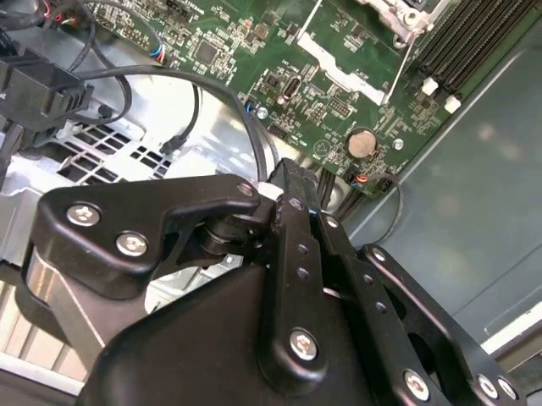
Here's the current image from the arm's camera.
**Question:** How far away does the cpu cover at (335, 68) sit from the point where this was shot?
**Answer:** Roughly 177 mm.

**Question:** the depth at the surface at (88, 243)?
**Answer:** Roughly 64 mm.

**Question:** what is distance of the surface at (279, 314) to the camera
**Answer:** Roughly 66 mm.

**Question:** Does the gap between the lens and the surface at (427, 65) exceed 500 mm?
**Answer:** No.

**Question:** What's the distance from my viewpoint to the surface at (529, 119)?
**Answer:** Roughly 176 mm.

